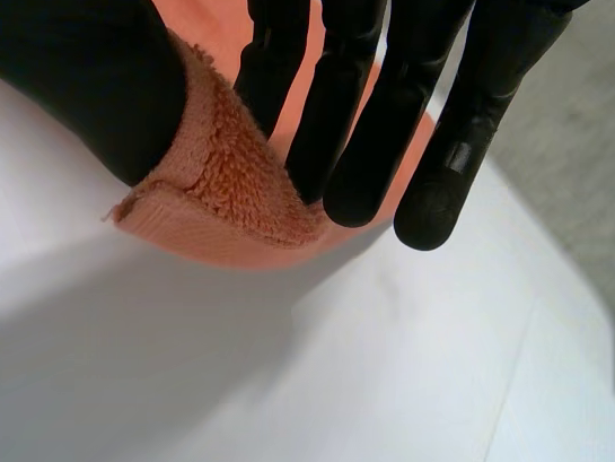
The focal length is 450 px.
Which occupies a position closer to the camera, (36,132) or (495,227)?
(36,132)

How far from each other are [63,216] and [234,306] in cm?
8.2

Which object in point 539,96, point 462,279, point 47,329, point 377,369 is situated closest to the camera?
point 47,329

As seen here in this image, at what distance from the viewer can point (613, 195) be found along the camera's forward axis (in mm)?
544

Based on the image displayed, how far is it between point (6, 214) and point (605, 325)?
0.63m

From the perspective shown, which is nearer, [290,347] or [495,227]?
[290,347]

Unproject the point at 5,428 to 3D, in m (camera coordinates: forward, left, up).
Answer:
(0.127, 0.090, -0.059)

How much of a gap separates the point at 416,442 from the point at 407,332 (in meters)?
0.07

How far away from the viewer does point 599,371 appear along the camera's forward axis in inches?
17.86

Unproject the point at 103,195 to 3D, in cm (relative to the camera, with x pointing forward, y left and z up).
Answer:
(19.2, 9.0, 1.5)

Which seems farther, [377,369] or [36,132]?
[377,369]

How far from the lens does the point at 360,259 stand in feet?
0.94

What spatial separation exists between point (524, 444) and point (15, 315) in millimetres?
303

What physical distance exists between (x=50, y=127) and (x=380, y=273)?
0.669ft

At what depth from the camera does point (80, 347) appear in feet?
0.50

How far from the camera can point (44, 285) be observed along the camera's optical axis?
156 millimetres

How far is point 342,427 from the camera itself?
0.21m

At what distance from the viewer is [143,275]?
18.4cm

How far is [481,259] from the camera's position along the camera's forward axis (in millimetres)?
411

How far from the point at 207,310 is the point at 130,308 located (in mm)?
34

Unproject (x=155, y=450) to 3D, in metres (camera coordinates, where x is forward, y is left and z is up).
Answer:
(0.150, 0.053, -0.076)

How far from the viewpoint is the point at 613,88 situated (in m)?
0.51

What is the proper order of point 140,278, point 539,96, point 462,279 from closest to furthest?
point 140,278, point 462,279, point 539,96
